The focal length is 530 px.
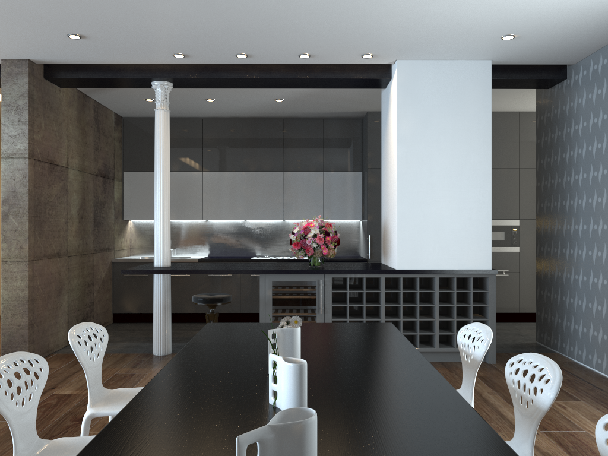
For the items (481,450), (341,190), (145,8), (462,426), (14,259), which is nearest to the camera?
(481,450)

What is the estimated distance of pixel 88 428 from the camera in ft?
8.54

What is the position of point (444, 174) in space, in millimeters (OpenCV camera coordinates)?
(1380, -528, 5176)

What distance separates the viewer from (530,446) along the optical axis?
2.01 meters

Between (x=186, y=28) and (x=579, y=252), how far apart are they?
13.9 ft

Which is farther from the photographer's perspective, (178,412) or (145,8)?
(145,8)

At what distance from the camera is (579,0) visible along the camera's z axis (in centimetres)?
381

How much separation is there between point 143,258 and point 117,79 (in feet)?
10.8

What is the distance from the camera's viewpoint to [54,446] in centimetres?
220

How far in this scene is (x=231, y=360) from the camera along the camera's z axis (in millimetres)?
2451

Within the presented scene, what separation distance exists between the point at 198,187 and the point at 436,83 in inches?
158

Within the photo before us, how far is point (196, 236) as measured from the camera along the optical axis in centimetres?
820

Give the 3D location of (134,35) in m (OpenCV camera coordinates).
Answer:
(-1.45, -1.65, 4.51)

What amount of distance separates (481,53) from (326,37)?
1.55 metres

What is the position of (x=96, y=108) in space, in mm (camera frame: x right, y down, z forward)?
(-2696, -1554, 6841)

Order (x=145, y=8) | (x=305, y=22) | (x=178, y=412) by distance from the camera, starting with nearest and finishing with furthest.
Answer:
(x=178, y=412)
(x=145, y=8)
(x=305, y=22)

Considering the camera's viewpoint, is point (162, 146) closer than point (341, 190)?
Yes

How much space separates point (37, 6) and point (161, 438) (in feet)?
12.0

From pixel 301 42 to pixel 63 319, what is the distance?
156 inches

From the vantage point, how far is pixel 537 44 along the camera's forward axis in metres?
4.73

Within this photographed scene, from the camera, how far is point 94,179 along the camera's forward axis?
678cm

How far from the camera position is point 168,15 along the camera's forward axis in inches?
161
